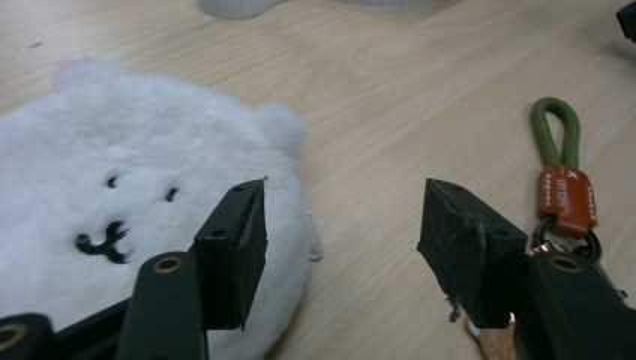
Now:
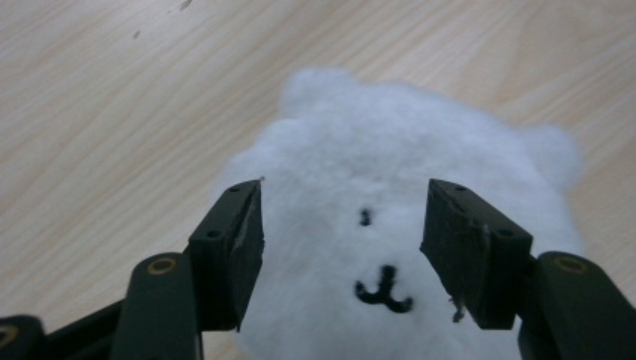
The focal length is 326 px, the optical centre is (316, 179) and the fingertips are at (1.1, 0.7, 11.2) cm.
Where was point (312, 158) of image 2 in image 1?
[67, 122]
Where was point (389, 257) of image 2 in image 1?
[120, 208]
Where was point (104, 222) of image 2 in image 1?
out of view
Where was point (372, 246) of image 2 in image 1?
[108, 200]
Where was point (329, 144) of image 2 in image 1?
[85, 112]
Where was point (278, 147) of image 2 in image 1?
[32, 111]
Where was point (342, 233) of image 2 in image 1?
[80, 188]
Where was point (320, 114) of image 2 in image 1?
[83, 91]
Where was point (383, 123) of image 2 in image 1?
[139, 99]
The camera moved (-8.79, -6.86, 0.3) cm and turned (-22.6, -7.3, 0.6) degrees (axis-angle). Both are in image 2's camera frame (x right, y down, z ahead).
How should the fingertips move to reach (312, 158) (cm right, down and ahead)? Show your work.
In image 1: (67, 122)
Lens distortion: small
Without the rotation = (67, 122) rotated by (22.6, 7.3, -0.6) degrees = (94, -13)
Shift in x = 94 - 312 = -218 px
Pixels from centre = 94 - 316 = -222 px
Depth = (focal length * move right - pixels from centre * move ahead) / shift = (326 * (-8.79) - (-222) * 0.3) / (-218) = (-2865.54 - (-66.6)) / (-218) = -2798.94 / (-218) = 12.8 cm
Right of the camera = (x - centre x) * depth / focal length = (312 - 316) * 12.8 / 326 = -0.2 cm
Down from the camera = (y - centre y) * depth / focal length = (158 - 179) * 12.8 / 326 = -0.8 cm
From the fingertips = (right, down, depth) - fingertips = (-0.2, -0.8, 12.8) - (1.1, 0.7, 11.2) = (-1.3, -1.5, 1.6) cm
Would the fingertips close on that exact spot? no
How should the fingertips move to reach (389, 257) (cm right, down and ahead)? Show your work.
In image 1: (120, 208)
Lens distortion: small
Without the rotation = (120, 208) rotated by (22.6, 7.3, -0.6) degrees = (166, 80)
Shift in x = 166 - 389 = -223 px
Pixels from centre = 166 - 316 = -150 px
Depth = (focal length * move right - pixels from centre * move ahead) / shift = (326 * (-8.79) - (-150) * 0.3) / (-223) = (-2865.54 - (-45)) / (-223) = -2820.54 / (-223) = 12.6 cm
Right of the camera = (x - centre x) * depth / focal length = (389 - 316) * 12.6 / 326 = 2.8 cm
Down from the camera = (y - centre y) * depth / focal length = (257 - 179) * 12.6 / 326 = 3.0 cm
From the fingertips = (right, down, depth) - fingertips = (2.8, 3.0, 12.6) - (1.1, 0.7, 11.2) = (1.7, 2.3, 1.4) cm
Would the fingertips close on that exact spot? no
